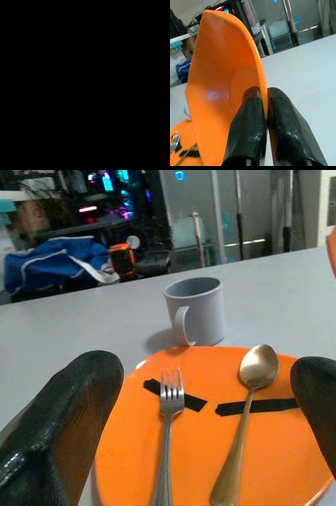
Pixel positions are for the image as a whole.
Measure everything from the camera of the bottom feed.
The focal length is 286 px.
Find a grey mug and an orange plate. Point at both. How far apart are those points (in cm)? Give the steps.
Grey mug: pixel (197, 309), depth ≈ 37.4 cm
Orange plate: pixel (266, 449), depth ≈ 22.8 cm
Gap in the image plane ≈ 13.6 cm
Depth gap = 37.4 − 22.8 = 14.6 cm
Straight-line distance = √(gap in the image plane² + depth gap²) = √(13.6² + 14.6²) = 20.0 cm
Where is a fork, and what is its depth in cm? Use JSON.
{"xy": [166, 428], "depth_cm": 26.3}
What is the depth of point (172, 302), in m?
0.366
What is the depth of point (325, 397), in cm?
8.2
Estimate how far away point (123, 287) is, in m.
0.750
